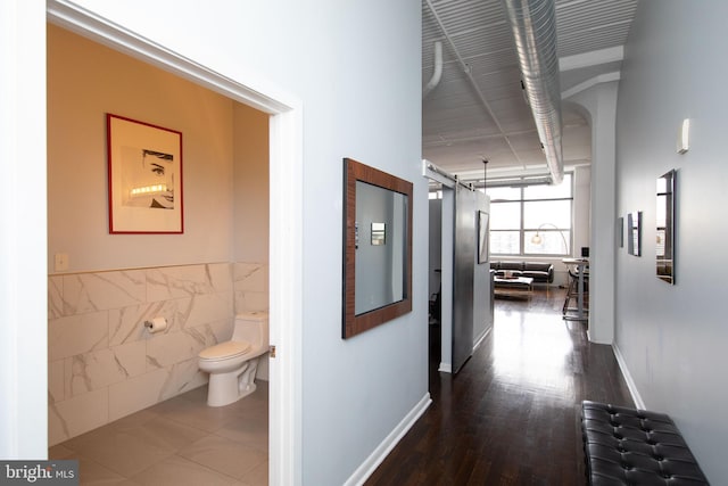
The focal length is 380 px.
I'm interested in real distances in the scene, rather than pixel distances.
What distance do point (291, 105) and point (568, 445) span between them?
2.84m

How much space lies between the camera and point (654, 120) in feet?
9.26

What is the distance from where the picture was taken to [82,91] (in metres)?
2.74

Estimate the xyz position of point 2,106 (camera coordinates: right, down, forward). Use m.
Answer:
(-0.81, -0.30, 0.85)

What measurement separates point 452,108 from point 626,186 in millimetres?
2651

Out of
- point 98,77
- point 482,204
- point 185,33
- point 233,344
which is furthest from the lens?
point 482,204

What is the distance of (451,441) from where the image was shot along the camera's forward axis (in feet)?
8.88

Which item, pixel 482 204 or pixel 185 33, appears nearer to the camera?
pixel 185 33

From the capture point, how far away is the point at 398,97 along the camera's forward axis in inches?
107

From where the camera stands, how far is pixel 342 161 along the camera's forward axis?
205 cm

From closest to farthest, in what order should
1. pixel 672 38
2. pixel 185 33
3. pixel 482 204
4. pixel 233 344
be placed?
pixel 185 33
pixel 672 38
pixel 233 344
pixel 482 204

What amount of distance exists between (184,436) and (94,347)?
0.93m

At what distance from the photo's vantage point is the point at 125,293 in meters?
2.98

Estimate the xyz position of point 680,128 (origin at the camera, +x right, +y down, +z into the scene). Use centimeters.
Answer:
(179, -65, 215)

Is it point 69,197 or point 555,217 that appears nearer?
point 69,197

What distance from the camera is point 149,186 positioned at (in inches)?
124

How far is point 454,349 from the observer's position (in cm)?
397

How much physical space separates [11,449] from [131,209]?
8.17 feet

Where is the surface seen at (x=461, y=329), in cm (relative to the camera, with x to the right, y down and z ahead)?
(106, 94, 416)

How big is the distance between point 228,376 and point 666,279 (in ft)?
10.9

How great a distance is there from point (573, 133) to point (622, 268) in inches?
154

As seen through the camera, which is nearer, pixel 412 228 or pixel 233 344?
pixel 412 228

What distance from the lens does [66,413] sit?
2615 mm
